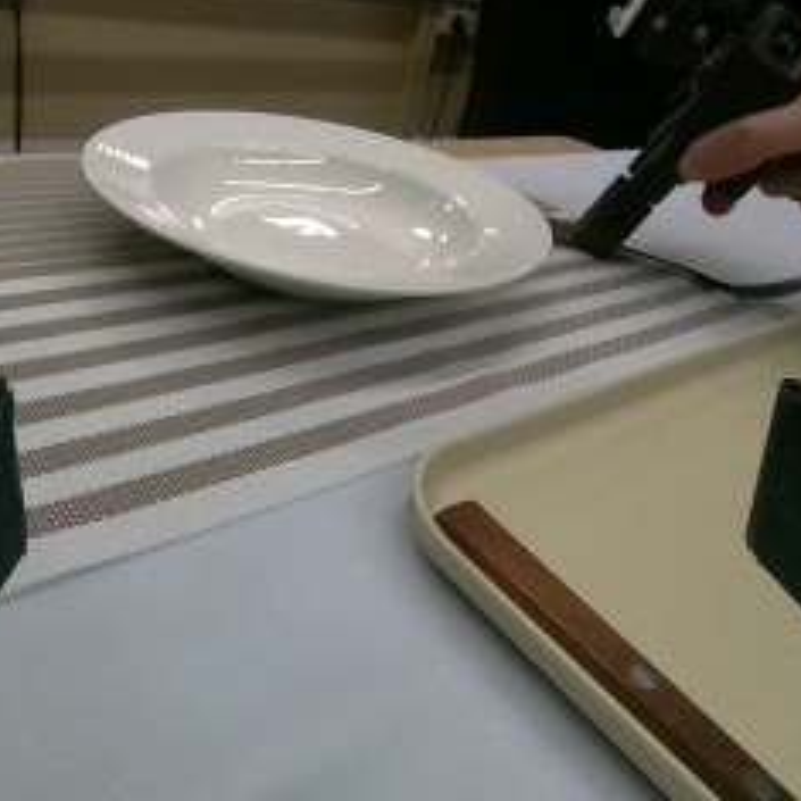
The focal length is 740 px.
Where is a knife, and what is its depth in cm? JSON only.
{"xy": [587, 649], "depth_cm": 16.7}
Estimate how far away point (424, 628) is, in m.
0.182
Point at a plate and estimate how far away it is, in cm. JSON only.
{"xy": [318, 195], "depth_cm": 40.1}
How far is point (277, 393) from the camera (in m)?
0.255
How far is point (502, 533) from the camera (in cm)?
19.4
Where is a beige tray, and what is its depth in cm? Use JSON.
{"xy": [676, 444], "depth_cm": 26.6}
